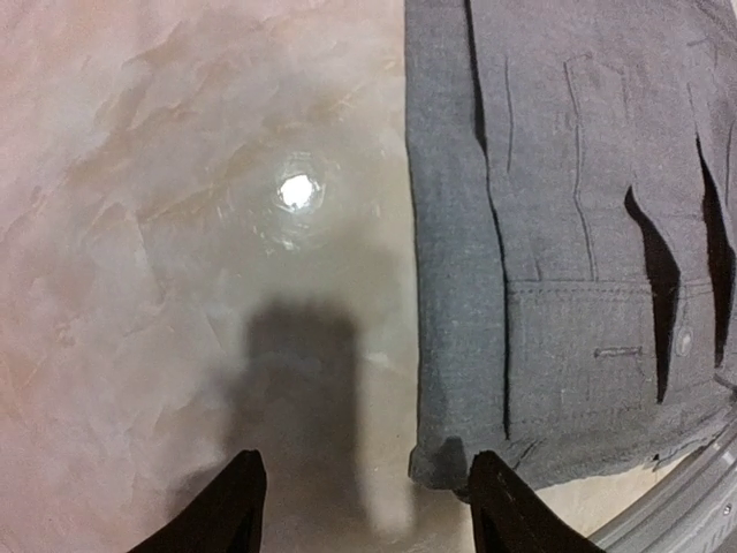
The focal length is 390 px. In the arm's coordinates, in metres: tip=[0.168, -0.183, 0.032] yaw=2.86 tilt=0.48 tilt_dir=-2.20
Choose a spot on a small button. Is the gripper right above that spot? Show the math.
Small button: at (684, 340)
Spot straight below the gripper: (350, 430)
Error right in the image ≈ 0.124 m
Error up in the image ≈ 0.026 m
Image right, in the arm's axes = (cos(yaw), sin(yaw)) = (cos(2.86), sin(2.86)) = (-0.961, 0.278)
Image up, in the arm's axes = (-sin(yaw), cos(yaw)) = (-0.278, -0.961)
Move = error right · image right + error up · image up = 0.124 · (-0.961, 0.278) + 0.026 · (-0.278, -0.961) = (-0.126, 0.009) m
Goal = tip + move = (0.168, -0.183) + (-0.126, 0.009) = (0.042, -0.174) m
Distance to move = √((-0.126)² + 0.009²) = 0.126 m
Lined up (within 0.02 m)? 0.126 ≥ 0.02, so no
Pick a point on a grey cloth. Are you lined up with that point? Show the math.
Grey cloth: at (571, 137)
Spot straight below the gripper: (350, 430)
Error right in the image ≈ 0.081 m
Error up in the image ≈ 0.104 m
Image right, in the arm's axes = (cos(yaw), sin(yaw)) = (cos(2.86), sin(2.86)) = (-0.961, 0.278)
Image up, in the arm's axes = (-sin(yaw), cos(yaw)) = (-0.278, -0.961)
Move = error right · image right + error up · image up = 0.081 · (-0.961, 0.278) + 0.104 · (-0.278, -0.961) = (-0.107, -0.077) m
Goal = tip + move = (0.168, -0.183) + (-0.107, -0.077) = (0.061, -0.260) m
Distance to move = √((-0.107)² + (-0.077)²) = 0.132 m
Lined up (within 0.02 m)? 0.132 ≥ 0.02, so no
